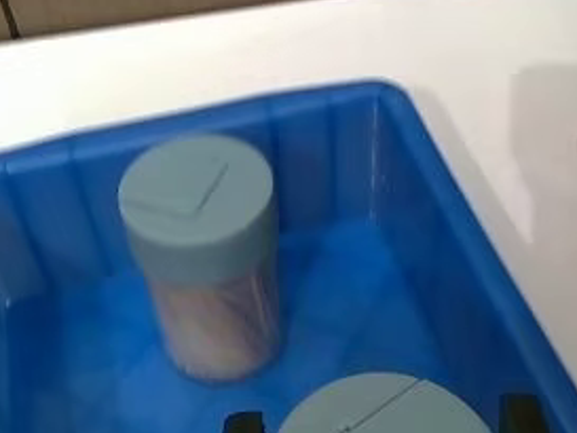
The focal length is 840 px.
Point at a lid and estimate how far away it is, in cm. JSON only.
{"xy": [193, 197], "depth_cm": 26.2}
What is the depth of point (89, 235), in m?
0.32
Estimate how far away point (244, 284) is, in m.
0.27
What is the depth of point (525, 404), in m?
0.18
